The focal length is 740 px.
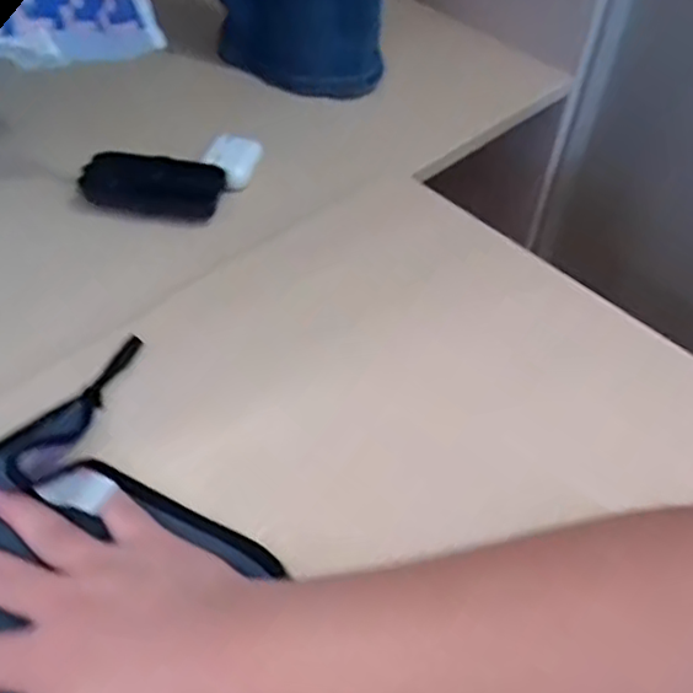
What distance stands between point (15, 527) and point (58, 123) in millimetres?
416

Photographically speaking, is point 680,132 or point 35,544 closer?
point 35,544

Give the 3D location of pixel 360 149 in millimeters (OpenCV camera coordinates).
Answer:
(14, -195, 727)

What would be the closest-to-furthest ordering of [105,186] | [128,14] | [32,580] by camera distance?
[32,580], [128,14], [105,186]

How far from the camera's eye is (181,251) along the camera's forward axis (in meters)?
0.561

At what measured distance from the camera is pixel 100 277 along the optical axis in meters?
0.553

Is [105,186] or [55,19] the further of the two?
[105,186]

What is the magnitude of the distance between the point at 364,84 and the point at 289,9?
9.8 cm

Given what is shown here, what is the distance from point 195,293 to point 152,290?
41 mm

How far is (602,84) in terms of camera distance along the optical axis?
0.776m

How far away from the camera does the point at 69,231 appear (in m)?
0.567

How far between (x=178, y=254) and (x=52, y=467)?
215 mm

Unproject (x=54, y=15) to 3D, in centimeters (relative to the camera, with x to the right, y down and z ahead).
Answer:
(-19.6, -22.3, 49.5)

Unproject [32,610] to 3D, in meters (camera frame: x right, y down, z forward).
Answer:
(-0.148, 0.125, 0.348)

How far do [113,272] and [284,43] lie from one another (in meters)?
0.278

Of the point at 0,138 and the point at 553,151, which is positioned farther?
the point at 553,151

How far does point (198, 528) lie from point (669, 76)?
89.9cm

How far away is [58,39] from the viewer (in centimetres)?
49.6

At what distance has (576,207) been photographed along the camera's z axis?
885 mm

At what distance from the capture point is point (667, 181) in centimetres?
114.9

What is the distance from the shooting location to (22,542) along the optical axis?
0.374 metres

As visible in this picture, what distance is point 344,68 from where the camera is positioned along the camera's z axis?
68.6cm

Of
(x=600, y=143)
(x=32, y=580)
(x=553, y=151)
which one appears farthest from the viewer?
(x=600, y=143)
